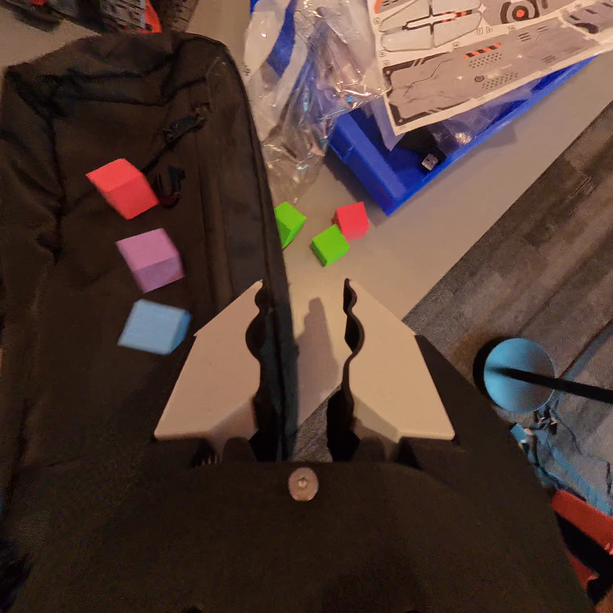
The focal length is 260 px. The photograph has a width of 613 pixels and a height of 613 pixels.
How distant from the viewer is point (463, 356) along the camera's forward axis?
1335mm

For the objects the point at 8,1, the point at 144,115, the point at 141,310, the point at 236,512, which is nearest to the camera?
the point at 236,512

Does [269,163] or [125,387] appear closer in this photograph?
[125,387]

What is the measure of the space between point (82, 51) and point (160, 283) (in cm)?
17.9

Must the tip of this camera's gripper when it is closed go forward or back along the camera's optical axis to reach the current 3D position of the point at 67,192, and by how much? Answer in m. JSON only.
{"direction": "forward", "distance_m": 0.051}

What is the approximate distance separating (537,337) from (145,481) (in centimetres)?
180.8

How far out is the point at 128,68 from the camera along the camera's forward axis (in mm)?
197

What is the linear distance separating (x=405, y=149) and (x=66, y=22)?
36.7 cm

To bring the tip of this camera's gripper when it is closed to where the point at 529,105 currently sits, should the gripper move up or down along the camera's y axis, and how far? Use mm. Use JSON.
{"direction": "up", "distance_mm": 114}

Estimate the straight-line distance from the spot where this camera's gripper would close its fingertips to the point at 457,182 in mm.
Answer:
227

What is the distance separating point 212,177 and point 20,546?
0.778 feet

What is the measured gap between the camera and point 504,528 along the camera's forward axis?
0.154 feet

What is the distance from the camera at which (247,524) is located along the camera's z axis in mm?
44

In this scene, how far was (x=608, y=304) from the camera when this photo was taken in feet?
4.523

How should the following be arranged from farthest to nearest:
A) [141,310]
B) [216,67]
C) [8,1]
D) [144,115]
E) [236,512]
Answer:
[8,1] > [144,115] > [216,67] > [141,310] > [236,512]

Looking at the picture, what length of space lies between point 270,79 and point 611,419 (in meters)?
2.127

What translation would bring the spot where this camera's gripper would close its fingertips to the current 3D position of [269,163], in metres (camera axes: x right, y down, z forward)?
(-0.036, -0.121, 0.092)

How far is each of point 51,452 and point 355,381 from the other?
0.182 metres

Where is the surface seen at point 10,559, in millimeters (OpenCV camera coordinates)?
(-157, 134, 136)

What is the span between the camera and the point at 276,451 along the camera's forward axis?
0.171 metres

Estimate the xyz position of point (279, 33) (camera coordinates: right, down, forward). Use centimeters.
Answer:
(-2.1, -21.8, 20.5)

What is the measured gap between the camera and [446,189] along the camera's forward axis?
26.7cm

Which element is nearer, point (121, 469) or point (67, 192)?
point (121, 469)

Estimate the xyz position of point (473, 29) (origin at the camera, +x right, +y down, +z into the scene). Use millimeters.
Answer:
(129, -215, 199)

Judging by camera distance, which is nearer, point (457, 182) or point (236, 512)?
point (236, 512)

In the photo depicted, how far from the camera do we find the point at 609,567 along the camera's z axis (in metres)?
0.730

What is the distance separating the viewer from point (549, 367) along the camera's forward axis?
4.162 ft
